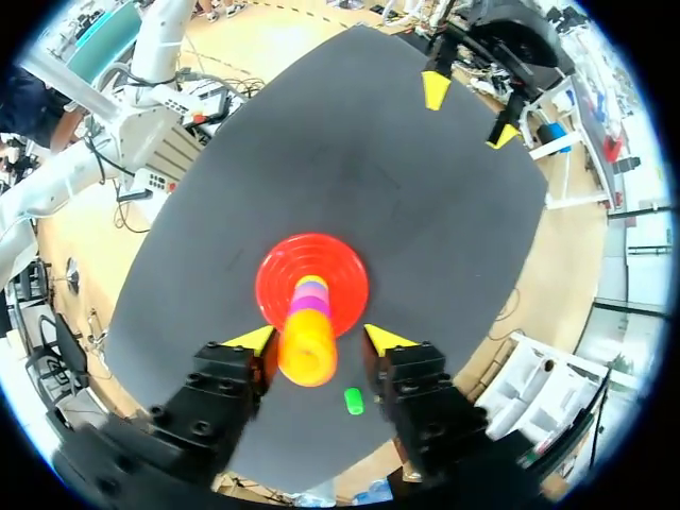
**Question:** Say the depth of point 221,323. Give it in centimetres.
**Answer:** Somewhere near 34.7 centimetres.

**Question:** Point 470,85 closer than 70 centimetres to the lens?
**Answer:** no

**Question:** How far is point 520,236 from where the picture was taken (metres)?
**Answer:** 0.358 metres.

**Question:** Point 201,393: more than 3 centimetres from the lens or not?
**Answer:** yes

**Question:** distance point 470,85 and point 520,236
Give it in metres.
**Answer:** Roughly 1.492 metres in a straight line.

